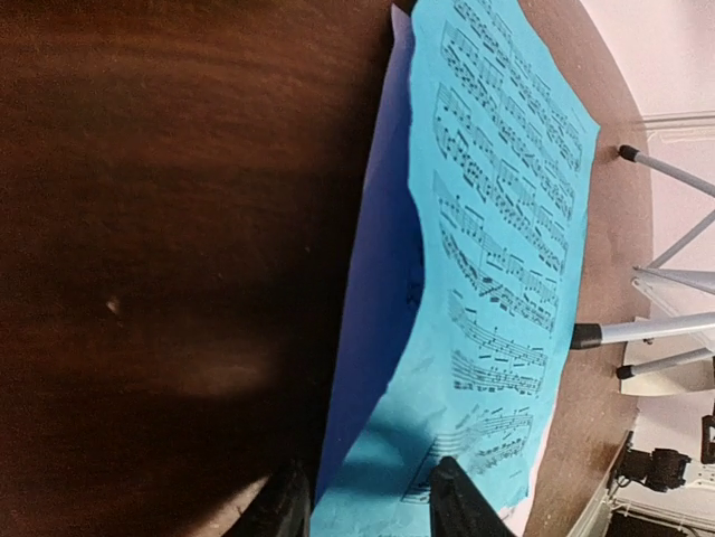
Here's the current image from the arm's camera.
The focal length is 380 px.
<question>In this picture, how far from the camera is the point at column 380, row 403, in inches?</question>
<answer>Close to 4.6 in.</answer>
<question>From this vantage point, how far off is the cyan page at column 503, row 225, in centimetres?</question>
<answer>I'd say 16.9 cm.</answer>
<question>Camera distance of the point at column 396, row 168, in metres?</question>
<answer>Roughly 0.115 m.</answer>
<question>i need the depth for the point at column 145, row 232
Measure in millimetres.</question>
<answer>Roughly 73 mm.</answer>
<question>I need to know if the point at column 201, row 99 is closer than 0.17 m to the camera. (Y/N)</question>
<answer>Y</answer>
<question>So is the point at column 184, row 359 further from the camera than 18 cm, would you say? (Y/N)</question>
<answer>N</answer>
